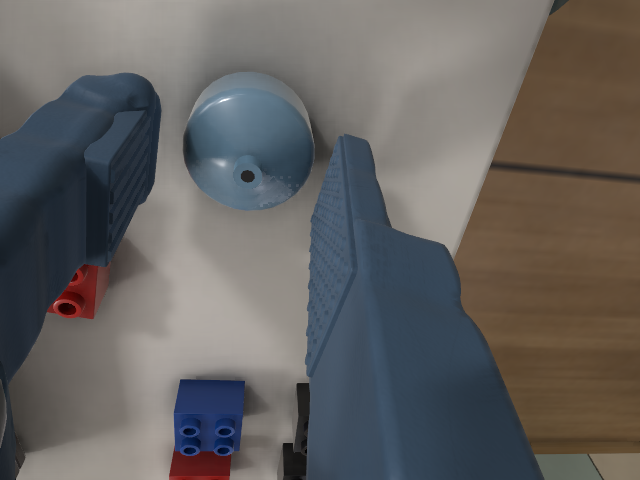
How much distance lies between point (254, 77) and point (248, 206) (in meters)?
0.04

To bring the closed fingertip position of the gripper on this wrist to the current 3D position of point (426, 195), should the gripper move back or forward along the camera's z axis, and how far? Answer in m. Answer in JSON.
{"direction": "forward", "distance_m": 0.029}

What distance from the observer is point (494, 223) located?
1121 mm

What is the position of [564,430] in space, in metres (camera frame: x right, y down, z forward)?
(0.942, 0.734, 1.725)

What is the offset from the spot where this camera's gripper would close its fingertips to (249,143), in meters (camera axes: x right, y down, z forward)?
(-0.020, -0.007, -0.018)

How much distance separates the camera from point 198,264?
182 mm

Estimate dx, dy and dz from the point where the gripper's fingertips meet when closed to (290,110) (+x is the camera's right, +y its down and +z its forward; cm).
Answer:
(-0.9, -1.7, -1.5)

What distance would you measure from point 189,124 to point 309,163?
0.120 ft

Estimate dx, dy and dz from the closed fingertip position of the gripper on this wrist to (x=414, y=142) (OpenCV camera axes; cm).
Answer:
(3.3, -1.5, 1.6)

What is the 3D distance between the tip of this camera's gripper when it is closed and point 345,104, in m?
0.03

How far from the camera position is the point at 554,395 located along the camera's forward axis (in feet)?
5.19

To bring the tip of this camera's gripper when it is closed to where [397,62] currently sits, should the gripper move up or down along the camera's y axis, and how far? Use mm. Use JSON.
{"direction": "up", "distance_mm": 37}

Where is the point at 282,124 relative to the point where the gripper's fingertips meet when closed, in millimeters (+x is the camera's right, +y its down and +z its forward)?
(-11, -13, -16)

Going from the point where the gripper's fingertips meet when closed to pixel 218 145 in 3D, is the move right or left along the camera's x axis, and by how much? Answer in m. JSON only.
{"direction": "left", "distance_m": 0.029}

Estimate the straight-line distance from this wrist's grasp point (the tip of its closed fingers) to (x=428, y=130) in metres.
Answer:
0.04

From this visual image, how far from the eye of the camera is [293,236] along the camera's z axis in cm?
17.8

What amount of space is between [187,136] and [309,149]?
3.6 cm

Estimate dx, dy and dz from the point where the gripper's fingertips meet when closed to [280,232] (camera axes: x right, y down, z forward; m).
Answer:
(-0.016, 0.017, 0.033)

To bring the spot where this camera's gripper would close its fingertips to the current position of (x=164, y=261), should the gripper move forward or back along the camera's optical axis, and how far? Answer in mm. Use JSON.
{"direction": "forward", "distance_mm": 36}

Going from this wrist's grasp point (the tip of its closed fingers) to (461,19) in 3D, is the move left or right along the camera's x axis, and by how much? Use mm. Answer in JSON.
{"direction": "right", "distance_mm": 43}
